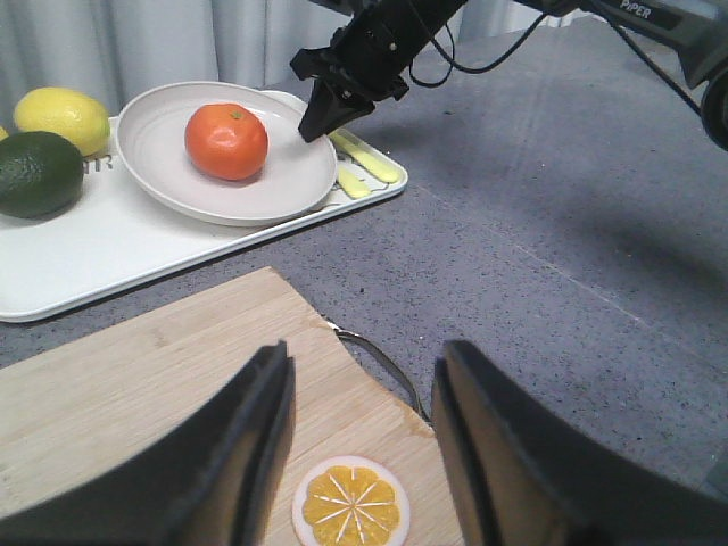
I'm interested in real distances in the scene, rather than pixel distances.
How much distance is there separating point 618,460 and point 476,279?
0.39 m

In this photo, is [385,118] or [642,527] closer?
[642,527]

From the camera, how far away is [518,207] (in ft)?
1.82

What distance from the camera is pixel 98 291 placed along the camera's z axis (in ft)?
1.28

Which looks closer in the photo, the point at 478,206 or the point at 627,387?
the point at 627,387

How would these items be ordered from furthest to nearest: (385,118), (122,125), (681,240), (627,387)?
(385,118) > (681,240) > (122,125) > (627,387)

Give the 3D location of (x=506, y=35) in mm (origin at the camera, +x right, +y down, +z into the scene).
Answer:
(266, -397, 1052)

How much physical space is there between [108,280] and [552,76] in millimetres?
735

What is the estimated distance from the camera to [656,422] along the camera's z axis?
0.36 metres

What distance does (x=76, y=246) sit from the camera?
44.3 cm

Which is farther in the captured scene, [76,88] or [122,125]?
[76,88]

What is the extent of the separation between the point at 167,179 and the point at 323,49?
179 millimetres

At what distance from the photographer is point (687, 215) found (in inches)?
22.39

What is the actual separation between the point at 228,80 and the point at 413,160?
0.955ft

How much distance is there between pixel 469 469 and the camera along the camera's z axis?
0.10m

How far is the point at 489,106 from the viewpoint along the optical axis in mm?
765

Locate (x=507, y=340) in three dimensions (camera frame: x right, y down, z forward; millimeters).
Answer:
(103, 67, 403)

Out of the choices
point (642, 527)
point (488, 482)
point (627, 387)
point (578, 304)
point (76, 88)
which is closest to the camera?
point (642, 527)

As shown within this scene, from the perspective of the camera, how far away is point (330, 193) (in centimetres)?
53.6

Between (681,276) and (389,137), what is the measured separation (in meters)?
0.34

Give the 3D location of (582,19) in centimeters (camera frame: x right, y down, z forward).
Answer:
(46.5, -48.6, 119.9)

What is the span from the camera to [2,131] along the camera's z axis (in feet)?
1.57

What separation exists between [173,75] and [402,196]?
330 millimetres
